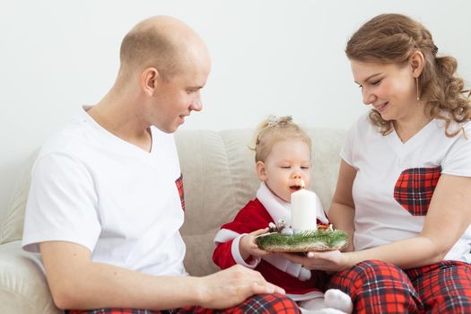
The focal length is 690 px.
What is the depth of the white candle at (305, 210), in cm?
182.1
